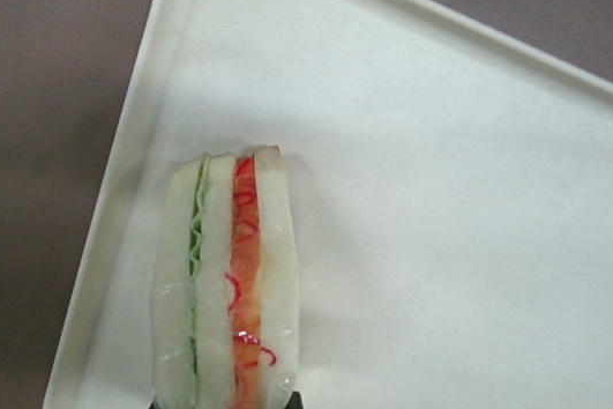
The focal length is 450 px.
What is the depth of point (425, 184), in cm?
19.8
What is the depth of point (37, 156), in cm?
20.2
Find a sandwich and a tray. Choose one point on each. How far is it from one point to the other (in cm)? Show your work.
Sandwich: pixel (224, 303), depth ≈ 15.5 cm
Tray: pixel (435, 224), depth ≈ 20.3 cm
Difference across the image ≈ 9.4 cm
Depth difference = 20.3 - 15.5 = 4.8 cm
Distance = √(difference across the image² + depth difference²) = √(9.4² + 4.8²) = 10.6 cm
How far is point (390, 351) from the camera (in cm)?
22.2
